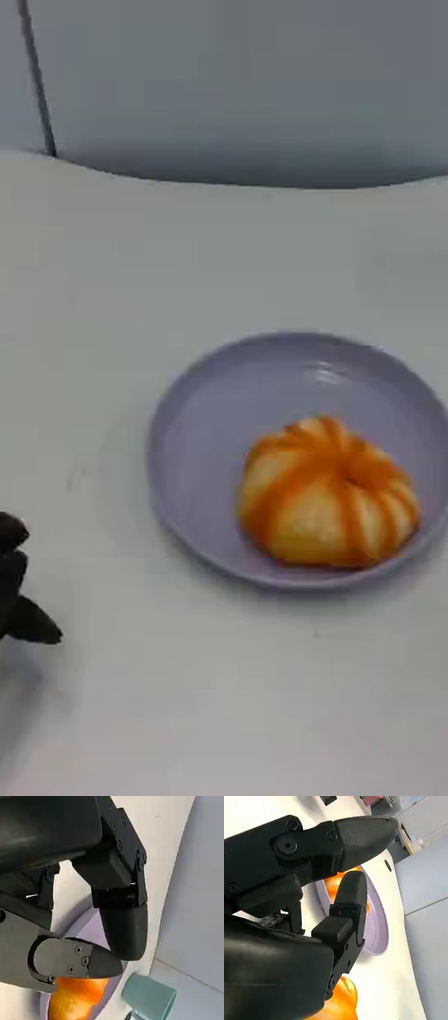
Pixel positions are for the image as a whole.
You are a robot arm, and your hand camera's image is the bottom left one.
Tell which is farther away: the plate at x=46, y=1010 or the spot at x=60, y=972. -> It's the plate at x=46, y=1010.
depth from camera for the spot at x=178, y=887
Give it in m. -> Approximately 0.581 meters.
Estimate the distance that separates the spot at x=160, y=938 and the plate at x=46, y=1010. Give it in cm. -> It's about 42.3 centimeters.
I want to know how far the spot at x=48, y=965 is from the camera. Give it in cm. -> Around 10.7 centimeters.
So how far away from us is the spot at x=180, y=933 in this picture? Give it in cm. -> Roughly 60.8 centimeters.
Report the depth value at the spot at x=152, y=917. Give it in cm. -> Approximately 54.0 centimeters.
